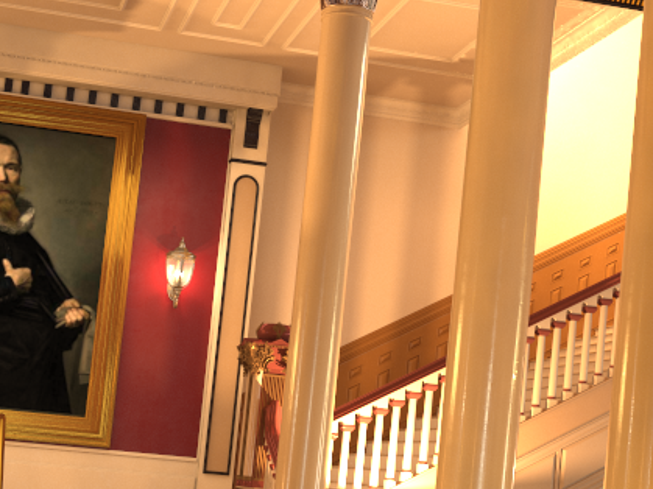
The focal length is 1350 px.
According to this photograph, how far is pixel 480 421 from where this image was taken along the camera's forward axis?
19.7 feet

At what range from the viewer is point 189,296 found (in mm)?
13959

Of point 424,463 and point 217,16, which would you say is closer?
point 424,463

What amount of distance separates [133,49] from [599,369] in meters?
5.79

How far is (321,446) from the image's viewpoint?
29.8ft

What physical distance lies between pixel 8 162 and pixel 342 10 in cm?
532

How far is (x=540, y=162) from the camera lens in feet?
20.7

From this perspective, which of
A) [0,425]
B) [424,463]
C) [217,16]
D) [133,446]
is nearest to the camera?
[0,425]

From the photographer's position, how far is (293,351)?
920cm

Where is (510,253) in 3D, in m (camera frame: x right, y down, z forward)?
(0.83, 0.05, 6.14)

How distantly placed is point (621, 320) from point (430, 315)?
8438mm

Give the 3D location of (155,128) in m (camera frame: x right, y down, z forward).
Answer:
(-1.78, -1.19, 14.12)

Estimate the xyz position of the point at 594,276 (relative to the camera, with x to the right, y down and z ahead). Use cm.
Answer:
(302, 38, 1543)

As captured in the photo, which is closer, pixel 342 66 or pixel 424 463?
pixel 342 66

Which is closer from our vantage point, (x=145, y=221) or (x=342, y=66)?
(x=342, y=66)

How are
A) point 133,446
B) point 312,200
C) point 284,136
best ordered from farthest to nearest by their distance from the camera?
point 284,136, point 133,446, point 312,200

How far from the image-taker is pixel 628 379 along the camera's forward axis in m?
6.31

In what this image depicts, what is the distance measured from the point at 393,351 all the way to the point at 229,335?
1.91 metres

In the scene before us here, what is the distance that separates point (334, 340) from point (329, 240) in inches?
26.8

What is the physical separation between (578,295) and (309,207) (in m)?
2.93

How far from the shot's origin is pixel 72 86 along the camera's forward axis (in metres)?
13.9

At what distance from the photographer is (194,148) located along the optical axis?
1420 cm

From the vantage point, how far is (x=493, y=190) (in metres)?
6.19
